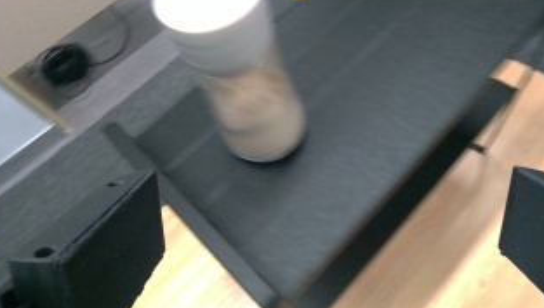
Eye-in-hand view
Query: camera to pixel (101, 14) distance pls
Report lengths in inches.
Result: That's 83.8 in.
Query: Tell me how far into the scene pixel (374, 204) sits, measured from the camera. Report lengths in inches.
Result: Maybe 11.6 in.
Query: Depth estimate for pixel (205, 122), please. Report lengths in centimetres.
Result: Its depth is about 37.0 cm.
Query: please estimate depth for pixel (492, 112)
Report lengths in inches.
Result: It's roughly 21.2 in from the lens.
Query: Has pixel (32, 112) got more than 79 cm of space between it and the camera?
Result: Yes.
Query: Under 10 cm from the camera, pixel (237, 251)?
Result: No.
